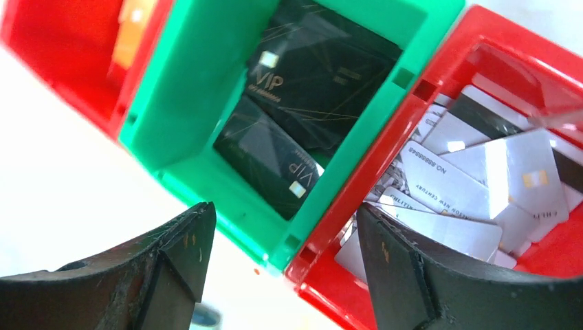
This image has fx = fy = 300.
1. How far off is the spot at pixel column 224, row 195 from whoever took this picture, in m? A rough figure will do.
approx. 0.21 m
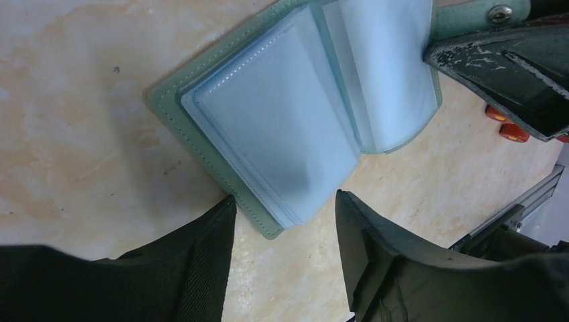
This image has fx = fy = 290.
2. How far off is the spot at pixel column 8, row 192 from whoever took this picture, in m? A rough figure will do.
approx. 0.10 m
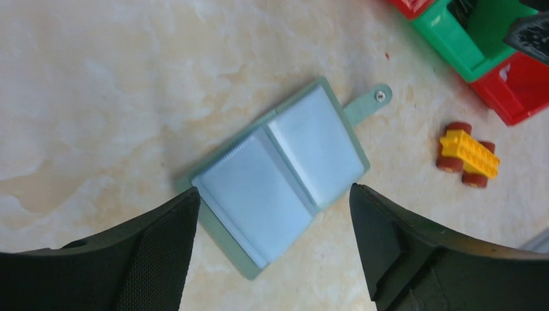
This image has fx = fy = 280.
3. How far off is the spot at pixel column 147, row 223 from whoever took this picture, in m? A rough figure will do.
approx. 0.09 m
